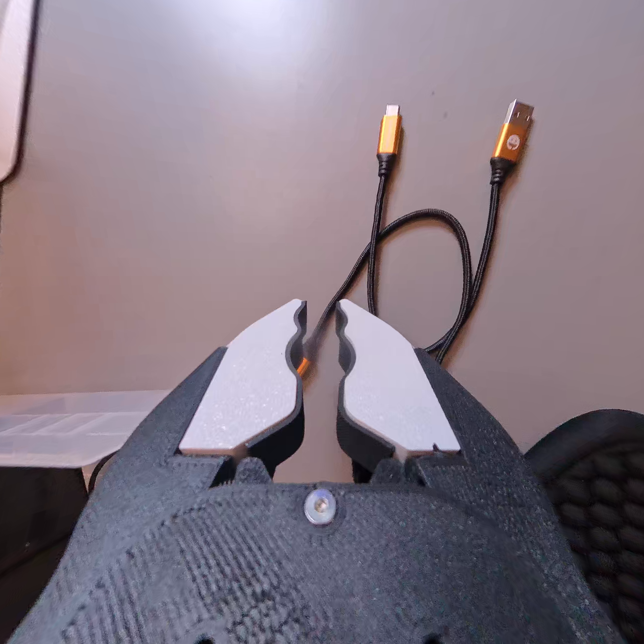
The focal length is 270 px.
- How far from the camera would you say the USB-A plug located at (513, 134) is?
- Approx. 0.15 m.
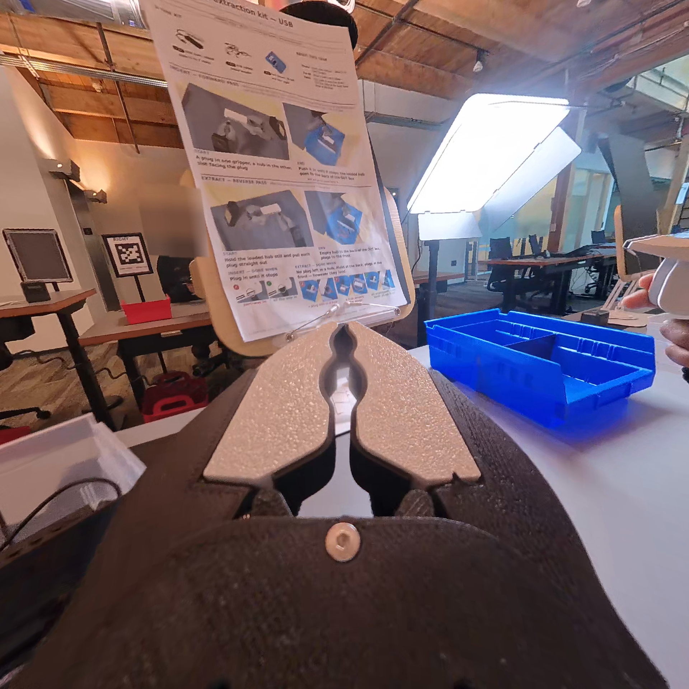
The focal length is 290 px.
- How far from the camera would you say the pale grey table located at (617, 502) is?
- Approx. 0.29 m.
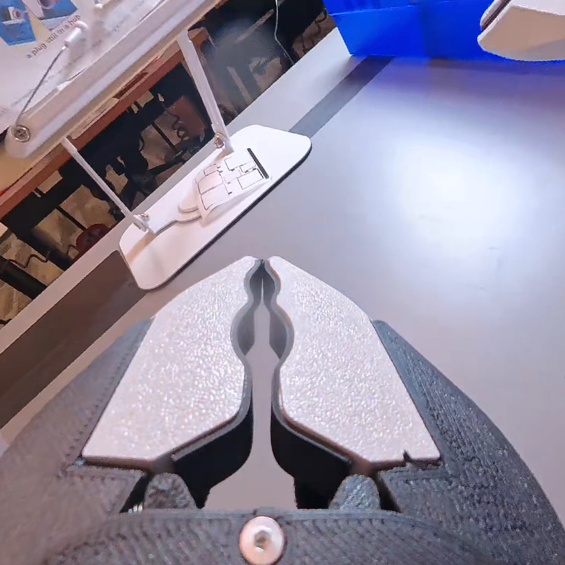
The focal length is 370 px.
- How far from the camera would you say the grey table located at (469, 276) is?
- Approx. 0.21 m.
